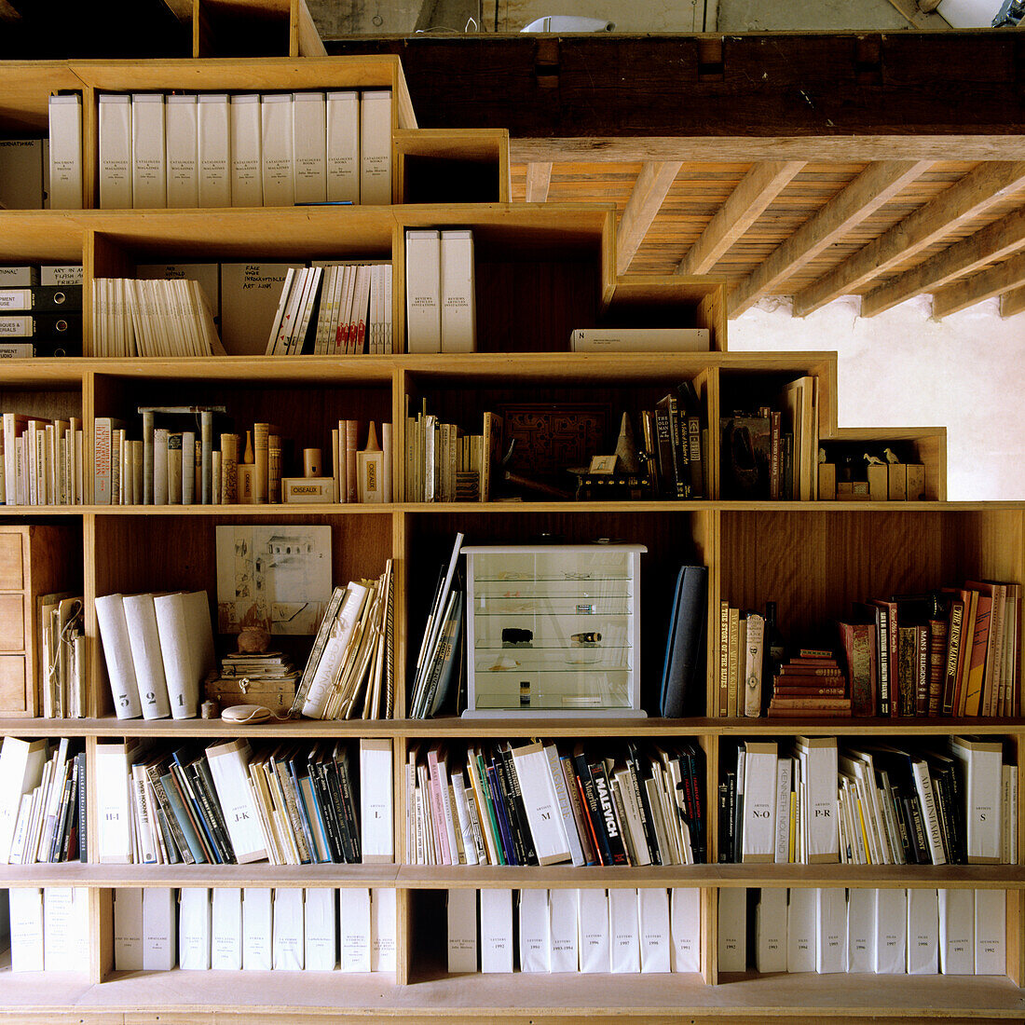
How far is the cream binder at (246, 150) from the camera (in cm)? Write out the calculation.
Edge pixels: (246, 94), (246, 206)
True span ≈ 27.7 cm
Span in the image = 206 - 94 = 112 px
Focal length ≈ 690 px
Depth = focal length * true span / span in the image = 690 * 27.7 / 112 = 170.7 cm
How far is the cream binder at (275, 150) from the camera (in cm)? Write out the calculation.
Edge pixels: (275, 94), (278, 205)
True span ≈ 27.7 cm
Span in the image = sqrt((278 - 275)^2 + (205 - 94)^2) = 111 px
Depth = focal length * true span / span in the image = 690 * 27.7 / 111 = 172.2 cm
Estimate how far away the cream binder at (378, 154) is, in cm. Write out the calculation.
Edge pixels: (375, 90), (375, 205)
True span ≈ 28.2 cm
Span in the image = 205 - 90 = 115 px
Depth = focal length * true span / span in the image = 690 * 28.2 / 115 = 169.2 cm
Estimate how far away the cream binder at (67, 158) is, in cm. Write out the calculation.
Edge pixels: (65, 95), (65, 209)
True span ≈ 28.4 cm
Span in the image = 209 - 95 = 114 px
Depth = focal length * true span / span in the image = 690 * 28.4 / 114 = 171.9 cm
